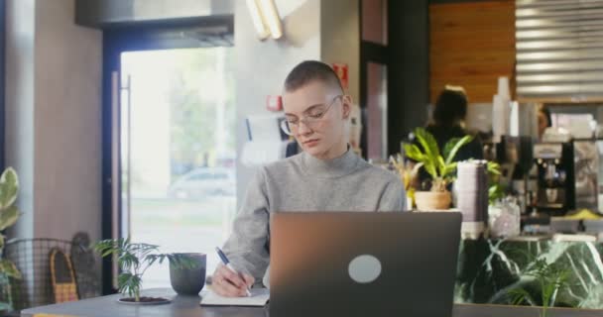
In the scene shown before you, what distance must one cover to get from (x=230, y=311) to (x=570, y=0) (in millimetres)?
5360

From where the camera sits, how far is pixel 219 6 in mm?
6234

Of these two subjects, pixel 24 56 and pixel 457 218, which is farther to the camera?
pixel 24 56

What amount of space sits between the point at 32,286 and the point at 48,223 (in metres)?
0.46

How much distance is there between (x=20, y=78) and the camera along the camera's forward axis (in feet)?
21.0

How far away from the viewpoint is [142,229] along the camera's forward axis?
7051mm

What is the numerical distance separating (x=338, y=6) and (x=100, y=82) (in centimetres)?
198

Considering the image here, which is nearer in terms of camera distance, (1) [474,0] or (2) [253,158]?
(2) [253,158]

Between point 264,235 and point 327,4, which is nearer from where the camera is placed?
point 264,235

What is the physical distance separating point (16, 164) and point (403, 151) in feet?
8.81

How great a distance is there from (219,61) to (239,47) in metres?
0.58

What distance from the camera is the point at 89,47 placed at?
6.89m

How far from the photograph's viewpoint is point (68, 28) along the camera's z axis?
6668 mm

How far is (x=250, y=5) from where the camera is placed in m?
5.83

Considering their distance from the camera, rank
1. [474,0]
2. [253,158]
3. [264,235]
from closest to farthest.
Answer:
[264,235], [253,158], [474,0]

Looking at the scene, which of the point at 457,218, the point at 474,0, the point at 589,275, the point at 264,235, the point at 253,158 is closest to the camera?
the point at 457,218

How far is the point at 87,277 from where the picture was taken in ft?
21.5

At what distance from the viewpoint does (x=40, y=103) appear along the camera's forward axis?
6.40 m

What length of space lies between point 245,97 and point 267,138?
33 cm

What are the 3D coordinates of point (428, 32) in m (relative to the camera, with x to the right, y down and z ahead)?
(0.99, -0.98, 7.15)

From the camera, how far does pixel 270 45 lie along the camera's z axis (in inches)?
238

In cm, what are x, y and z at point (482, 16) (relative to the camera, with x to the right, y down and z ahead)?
(141, -111, 718)

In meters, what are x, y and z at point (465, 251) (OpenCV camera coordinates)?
(0.75, 0.42, 4.18)
